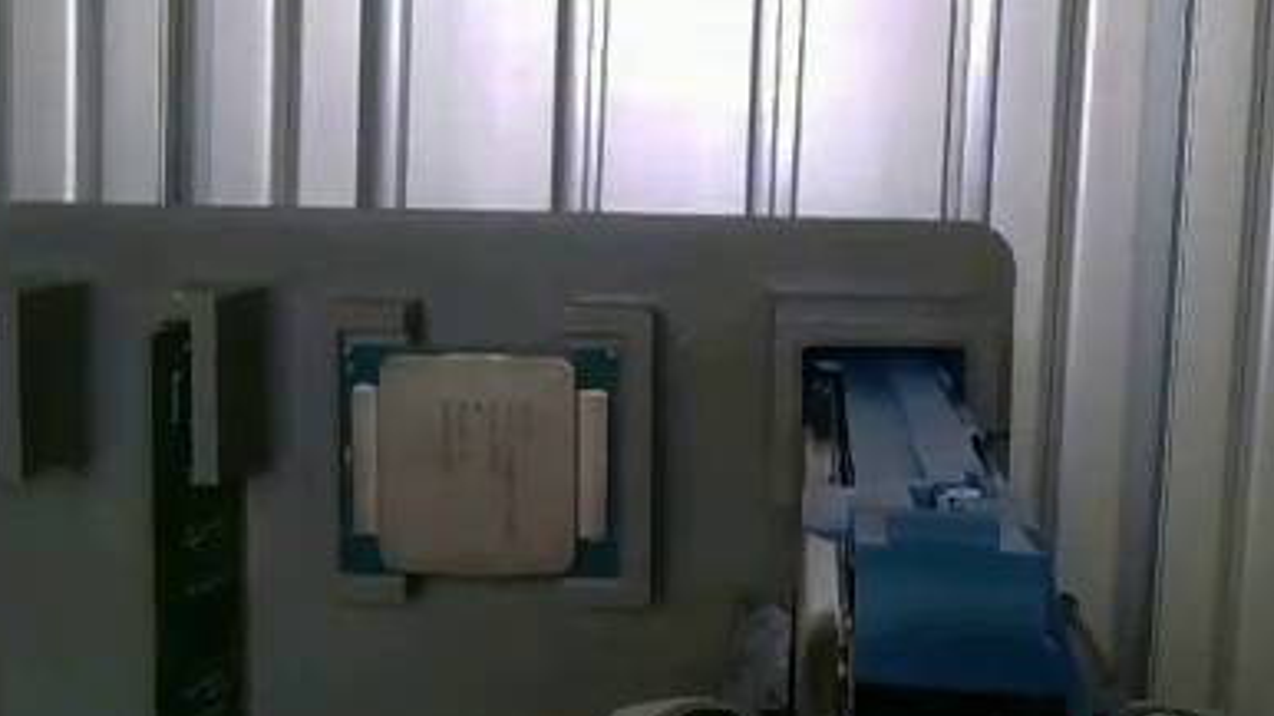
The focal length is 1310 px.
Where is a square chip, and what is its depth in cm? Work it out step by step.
Location: (476, 430)
Edge pixels: (475, 354), (475, 575)
Apparent size = 575 − 354 = 221 px
Real size ≈ 4.2 cm
Depth = focal length × real size / apparent size = 1310 × 4.2 / 221 = 24.9 cm
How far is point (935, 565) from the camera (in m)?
0.127
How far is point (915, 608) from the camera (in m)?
0.125
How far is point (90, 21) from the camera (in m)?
0.256
